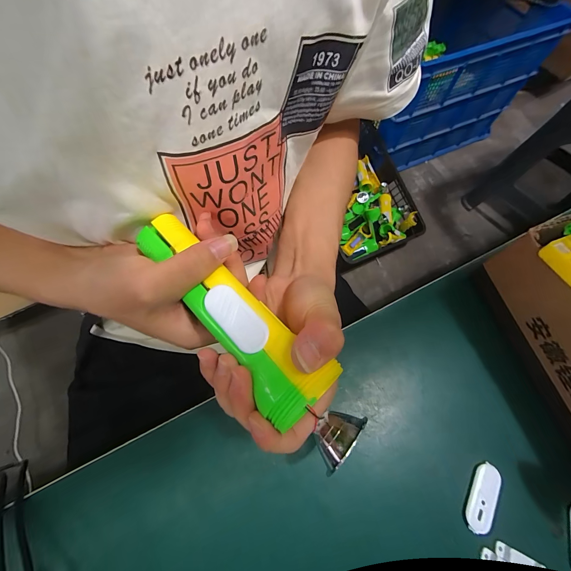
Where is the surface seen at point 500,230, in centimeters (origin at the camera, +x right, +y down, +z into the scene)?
(94.8, -24.4, 123.1)

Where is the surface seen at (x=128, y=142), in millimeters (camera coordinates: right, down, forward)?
(-86, -78, 153)

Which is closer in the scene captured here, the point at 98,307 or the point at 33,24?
the point at 33,24

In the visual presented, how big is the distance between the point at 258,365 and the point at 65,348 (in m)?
1.215

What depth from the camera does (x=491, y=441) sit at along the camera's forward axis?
24.5cm

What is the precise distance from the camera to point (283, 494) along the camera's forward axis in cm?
22.6

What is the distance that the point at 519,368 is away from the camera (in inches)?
10.61

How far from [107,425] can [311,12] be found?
460 mm

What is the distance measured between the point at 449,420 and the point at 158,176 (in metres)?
0.323

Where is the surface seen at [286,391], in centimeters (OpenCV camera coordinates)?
(0.1, 5.2, 13.8)

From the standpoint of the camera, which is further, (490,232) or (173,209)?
(490,232)

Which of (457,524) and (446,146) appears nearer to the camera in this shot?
(457,524)

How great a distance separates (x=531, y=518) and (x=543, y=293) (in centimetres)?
18.0

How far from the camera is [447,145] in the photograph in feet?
4.757

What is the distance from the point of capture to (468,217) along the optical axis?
1301 mm

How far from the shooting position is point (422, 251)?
1.223m

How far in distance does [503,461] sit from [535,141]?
55.19 inches

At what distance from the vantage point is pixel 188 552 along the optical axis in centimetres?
20.6

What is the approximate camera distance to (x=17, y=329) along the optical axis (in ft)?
3.266

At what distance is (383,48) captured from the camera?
0.229 m

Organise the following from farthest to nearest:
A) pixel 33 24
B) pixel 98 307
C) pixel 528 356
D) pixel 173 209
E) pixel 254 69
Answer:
1. pixel 528 356
2. pixel 173 209
3. pixel 98 307
4. pixel 254 69
5. pixel 33 24

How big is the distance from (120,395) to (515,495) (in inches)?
17.01

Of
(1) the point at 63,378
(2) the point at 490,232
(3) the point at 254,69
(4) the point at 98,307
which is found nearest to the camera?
(3) the point at 254,69
